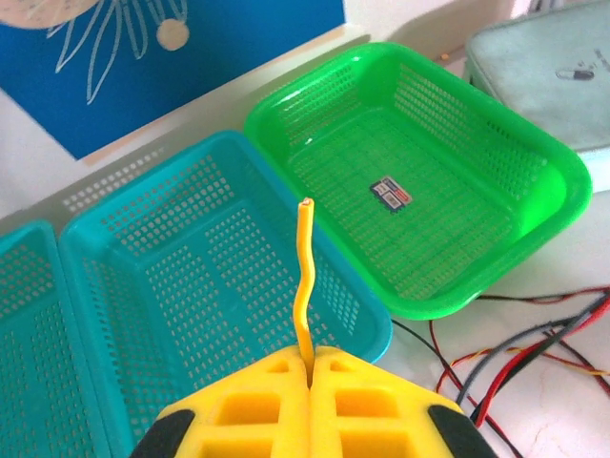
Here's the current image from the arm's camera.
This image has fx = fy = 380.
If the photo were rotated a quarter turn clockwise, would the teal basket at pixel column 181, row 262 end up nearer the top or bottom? top
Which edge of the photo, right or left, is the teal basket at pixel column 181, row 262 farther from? right
